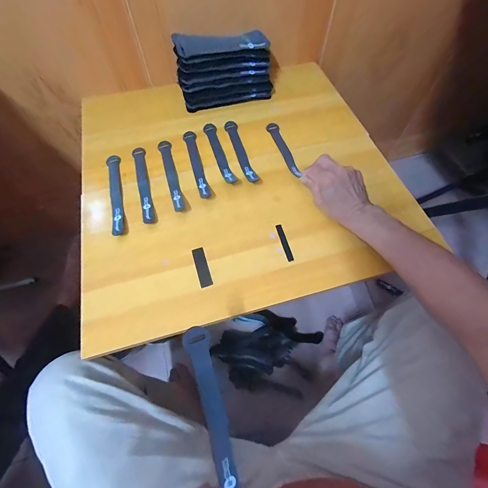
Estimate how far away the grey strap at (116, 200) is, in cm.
50.6
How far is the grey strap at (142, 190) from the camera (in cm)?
51.7
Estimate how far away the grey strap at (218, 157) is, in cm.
54.8
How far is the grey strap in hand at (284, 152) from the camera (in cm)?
56.3
